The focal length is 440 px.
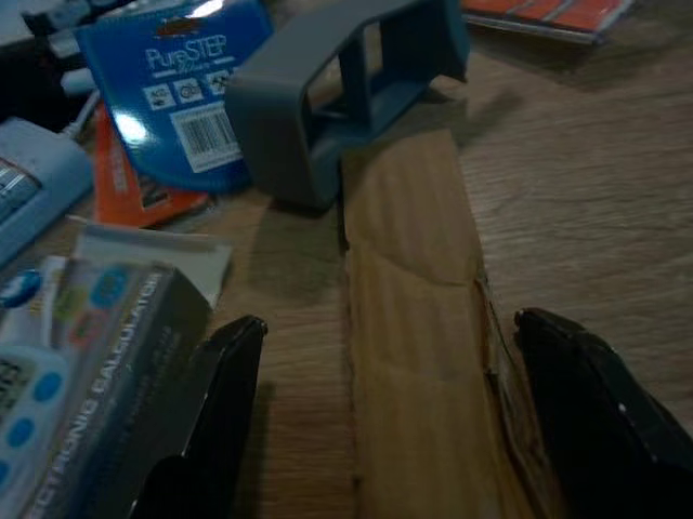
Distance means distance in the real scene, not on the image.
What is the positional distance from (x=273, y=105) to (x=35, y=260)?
119 millimetres

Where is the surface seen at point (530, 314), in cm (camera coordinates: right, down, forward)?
(4.1, 1.3, 10.2)

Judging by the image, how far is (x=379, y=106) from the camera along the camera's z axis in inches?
6.75

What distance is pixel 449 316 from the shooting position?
0.11 m

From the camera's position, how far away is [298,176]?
14.3cm

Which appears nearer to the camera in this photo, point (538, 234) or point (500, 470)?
point (500, 470)

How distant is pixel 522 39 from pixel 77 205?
208 mm

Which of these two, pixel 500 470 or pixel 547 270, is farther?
pixel 547 270

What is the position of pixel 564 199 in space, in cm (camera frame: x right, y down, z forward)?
(6.6, -1.9, 13.7)

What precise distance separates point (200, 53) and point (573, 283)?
15.8 centimetres

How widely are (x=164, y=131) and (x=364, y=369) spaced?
0.412ft

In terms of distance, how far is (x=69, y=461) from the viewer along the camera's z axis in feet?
0.30

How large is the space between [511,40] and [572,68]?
0.113ft

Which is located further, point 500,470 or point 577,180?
point 577,180

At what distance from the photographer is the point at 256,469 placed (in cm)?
10.6

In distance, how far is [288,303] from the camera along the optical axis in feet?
0.44

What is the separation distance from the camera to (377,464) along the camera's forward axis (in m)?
0.09

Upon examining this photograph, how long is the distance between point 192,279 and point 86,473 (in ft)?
0.21

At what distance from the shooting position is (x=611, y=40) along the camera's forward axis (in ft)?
0.61

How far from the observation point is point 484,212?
14.0 cm

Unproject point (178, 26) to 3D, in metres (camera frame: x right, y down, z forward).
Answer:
(-0.070, -0.092, 0.170)
